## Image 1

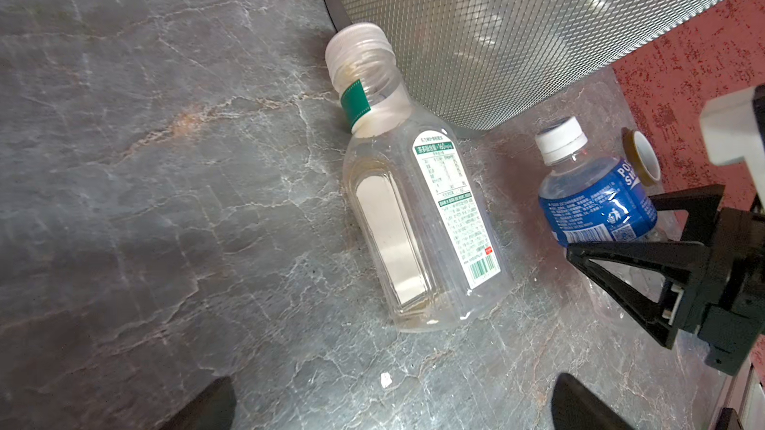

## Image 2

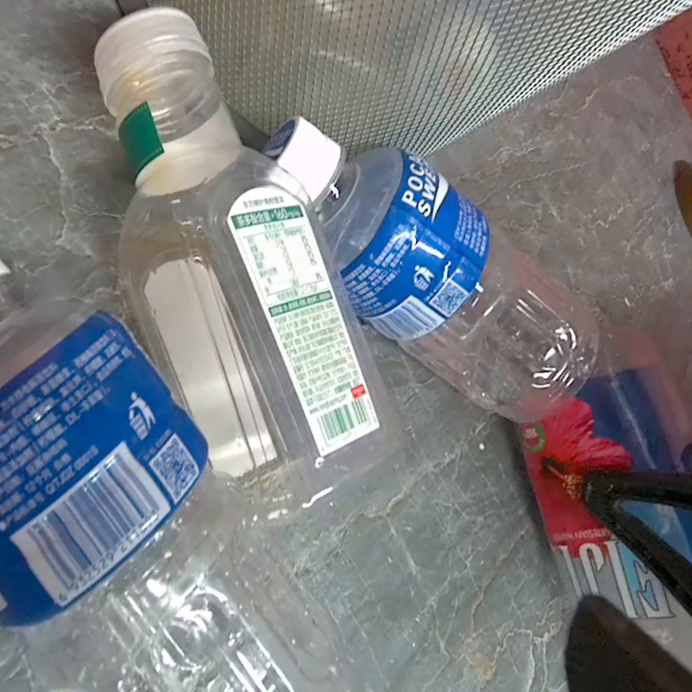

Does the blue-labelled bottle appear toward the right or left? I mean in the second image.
Left.
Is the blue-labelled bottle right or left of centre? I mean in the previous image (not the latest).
Right.
